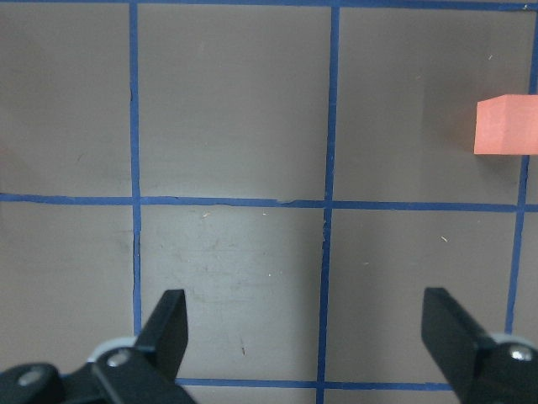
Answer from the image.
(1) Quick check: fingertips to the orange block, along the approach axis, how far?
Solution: Looks like 28.4 cm.
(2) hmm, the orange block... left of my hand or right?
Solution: Confirmed: right.
